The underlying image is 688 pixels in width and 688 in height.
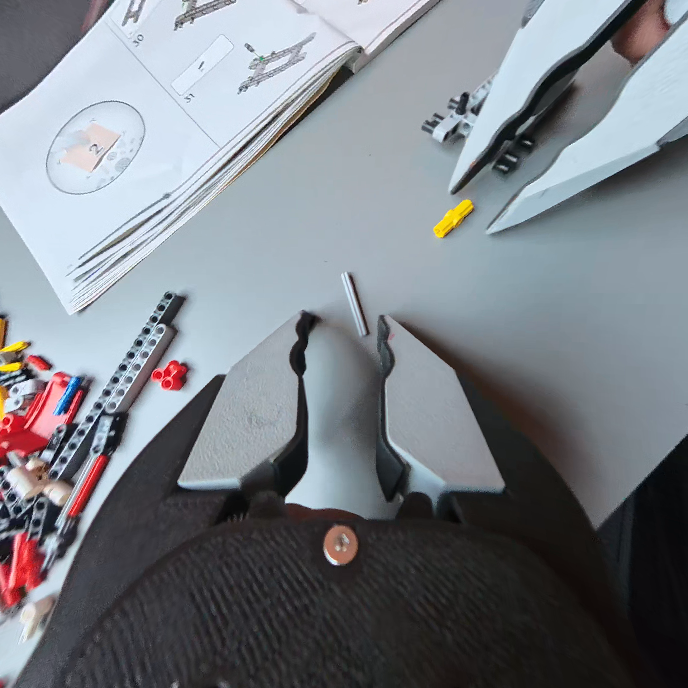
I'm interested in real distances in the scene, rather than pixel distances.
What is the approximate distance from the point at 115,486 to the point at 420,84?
10.47 inches

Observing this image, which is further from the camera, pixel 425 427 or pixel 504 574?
pixel 425 427

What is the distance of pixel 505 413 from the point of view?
14.0cm

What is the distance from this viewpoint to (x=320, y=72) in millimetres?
191

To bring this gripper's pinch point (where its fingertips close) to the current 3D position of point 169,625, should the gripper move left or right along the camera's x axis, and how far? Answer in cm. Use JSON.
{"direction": "left", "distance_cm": 2.5}

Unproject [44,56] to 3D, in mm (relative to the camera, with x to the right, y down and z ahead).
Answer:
(-244, -235, 236)

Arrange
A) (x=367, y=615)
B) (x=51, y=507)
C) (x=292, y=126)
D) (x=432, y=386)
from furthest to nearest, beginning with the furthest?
(x=292, y=126) > (x=51, y=507) > (x=432, y=386) > (x=367, y=615)

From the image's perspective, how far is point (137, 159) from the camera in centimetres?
21.1

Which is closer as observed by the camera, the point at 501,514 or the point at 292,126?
the point at 501,514

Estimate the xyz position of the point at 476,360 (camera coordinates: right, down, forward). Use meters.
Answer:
(0.068, 0.009, 0.148)

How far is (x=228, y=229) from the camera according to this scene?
0.621 ft

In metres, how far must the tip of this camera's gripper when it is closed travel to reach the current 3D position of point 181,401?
0.105

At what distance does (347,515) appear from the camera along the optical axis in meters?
0.139

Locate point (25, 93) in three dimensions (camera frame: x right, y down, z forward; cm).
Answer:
(-27.0, -21.2, 24.5)

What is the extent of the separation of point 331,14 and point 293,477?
31.5 centimetres

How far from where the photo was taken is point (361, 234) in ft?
0.573

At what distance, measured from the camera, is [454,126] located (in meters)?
0.167

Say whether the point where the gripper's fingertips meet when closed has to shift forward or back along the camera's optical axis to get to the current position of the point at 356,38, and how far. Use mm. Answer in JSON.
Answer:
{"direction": "forward", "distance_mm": 55}

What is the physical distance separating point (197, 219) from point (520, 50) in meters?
0.192

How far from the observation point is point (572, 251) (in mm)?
154

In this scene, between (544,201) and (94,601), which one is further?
(544,201)

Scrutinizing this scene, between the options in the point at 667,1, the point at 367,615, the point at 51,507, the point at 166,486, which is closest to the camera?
the point at 367,615

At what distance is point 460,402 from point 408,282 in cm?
9.5

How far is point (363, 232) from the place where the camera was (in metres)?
0.175

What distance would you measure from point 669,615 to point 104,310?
0.408m

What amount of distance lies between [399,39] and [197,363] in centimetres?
26.6

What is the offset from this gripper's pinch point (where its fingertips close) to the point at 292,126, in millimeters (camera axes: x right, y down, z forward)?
(-36, -139, 51)
